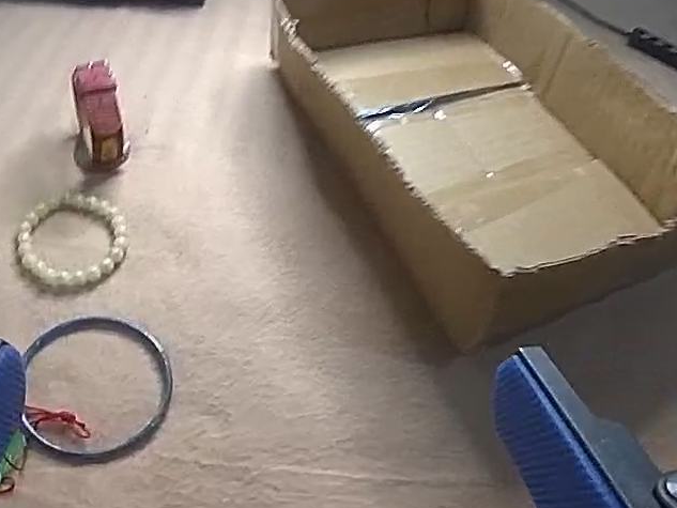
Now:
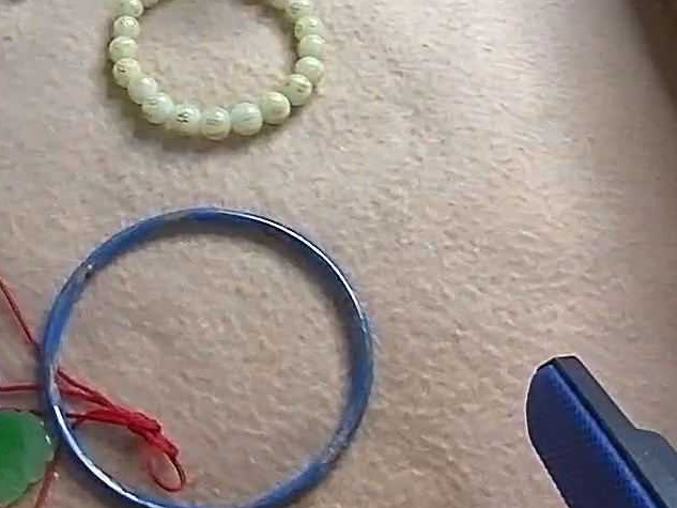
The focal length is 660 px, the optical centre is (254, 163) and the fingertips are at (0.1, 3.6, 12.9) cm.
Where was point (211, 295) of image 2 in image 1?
[89, 356]
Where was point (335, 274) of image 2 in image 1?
[147, 336]
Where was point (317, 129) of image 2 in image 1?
[129, 272]
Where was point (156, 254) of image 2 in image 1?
[59, 343]
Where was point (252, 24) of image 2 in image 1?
[90, 225]
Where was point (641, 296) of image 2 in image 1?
[318, 316]
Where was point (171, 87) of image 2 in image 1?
[53, 264]
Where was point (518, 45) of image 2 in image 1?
[236, 205]
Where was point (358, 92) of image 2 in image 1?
[149, 250]
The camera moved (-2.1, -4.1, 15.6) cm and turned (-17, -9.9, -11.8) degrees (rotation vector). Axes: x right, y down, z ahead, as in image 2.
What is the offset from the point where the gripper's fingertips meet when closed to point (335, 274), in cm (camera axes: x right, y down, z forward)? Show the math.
In image 1: (147, 336)
Lens distortion: small
Without the rotation = (147, 336) rotated by (17, 9.9, 11.8) degrees = (252, 123)
Disparity in y = 123 - 274 = -151 px
Pixels from centre = 123 - 163 = -40 px
Depth = (focal length × move down - pixels from centre × move ahead) / disparity = (660 × (-4.1) - (-40) × 15.6) / (-151) = (-2706 - (-624)) / (-151) = -2082 / (-151) = 13.8 cm
Right of the camera = (x - centre x) × depth / focal length = (335 - 254) × 13.8 / 660 = 1.7 cm
Down from the camera = (y - centre y) × depth / focal length = (274 - 163) × 13.8 / 660 = 2.3 cm
From the fingertips = (right, down, depth) - fingertips = (1.7, 2.3, 13.8) - (0.1, 3.6, 12.9) = (1.6, -1.3, 0.9) cm
Between the fingers? maybe
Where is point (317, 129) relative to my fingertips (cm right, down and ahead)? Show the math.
In image 1: (129, 272)
Lens distortion: small
Without the rotation = (129, 272) rotated by (17, 9.9, 11.8) degrees = (245, 60)
Disparity in x = 245 - 317 = -72 px
Pixels from centre = 245 - 254 = -9 px
Depth = (focal length × move right - pixels from centre × move ahead) / disparity = (660 × (-2.1) - (-9) × 15.6) / (-72) = (-1386 - (-140.4)) / (-72) = -1245.6 / (-72) = 17.3 cm
Right of the camera = (x - centre x) × depth / focal length = (317 - 254) × 17.3 / 660 = 1.7 cm
Down from the camera = (y - centre y) × depth / focal length = (129 - 163) × 17.3 / 660 = -0.9 cm
From the fingertips = (right, down, depth) - fingertips = (1.7, -0.9, 17.3) - (0.1, 3.6, 12.9) = (1.6, -4.5, 4.4) cm
Between the fingers? no
